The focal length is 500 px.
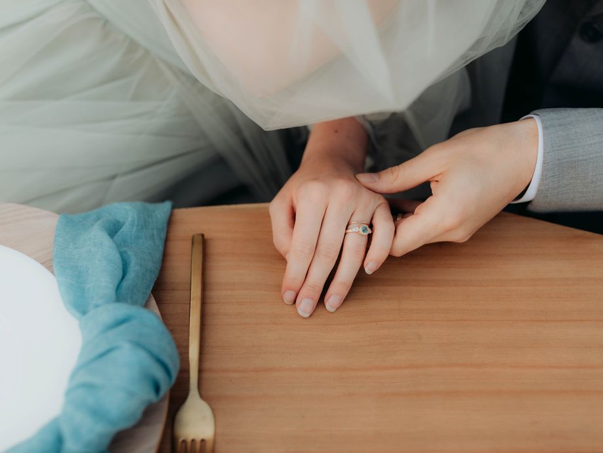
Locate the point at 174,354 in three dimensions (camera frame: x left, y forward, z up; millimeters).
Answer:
(93, 364, -94)

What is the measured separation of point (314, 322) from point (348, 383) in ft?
0.22

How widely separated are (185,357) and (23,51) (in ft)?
1.53

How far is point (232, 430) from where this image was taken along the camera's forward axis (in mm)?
386

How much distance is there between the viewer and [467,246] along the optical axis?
53cm

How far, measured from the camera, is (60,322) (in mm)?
397

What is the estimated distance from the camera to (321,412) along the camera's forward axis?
1.30 ft

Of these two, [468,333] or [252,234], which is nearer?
[468,333]

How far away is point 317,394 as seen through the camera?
16.0 inches

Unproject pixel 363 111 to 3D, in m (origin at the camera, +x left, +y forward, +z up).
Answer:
(-0.06, 0.51, 0.12)

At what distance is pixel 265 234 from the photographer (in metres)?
0.55

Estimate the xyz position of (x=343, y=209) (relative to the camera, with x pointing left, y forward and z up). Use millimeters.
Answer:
(-43, 510, 17)

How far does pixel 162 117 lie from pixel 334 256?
15.6 inches

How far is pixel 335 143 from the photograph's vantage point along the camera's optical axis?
68cm

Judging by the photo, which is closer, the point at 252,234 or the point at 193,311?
the point at 193,311

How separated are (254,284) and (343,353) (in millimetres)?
115

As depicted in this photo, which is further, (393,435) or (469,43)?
(469,43)

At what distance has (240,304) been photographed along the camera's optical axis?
473mm

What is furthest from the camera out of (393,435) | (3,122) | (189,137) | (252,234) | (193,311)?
(189,137)

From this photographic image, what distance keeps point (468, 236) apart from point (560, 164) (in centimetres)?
12

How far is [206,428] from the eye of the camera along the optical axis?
1.26ft

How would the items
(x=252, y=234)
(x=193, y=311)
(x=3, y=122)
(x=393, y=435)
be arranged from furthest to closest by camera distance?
(x=3, y=122)
(x=252, y=234)
(x=193, y=311)
(x=393, y=435)

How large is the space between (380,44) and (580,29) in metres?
0.39
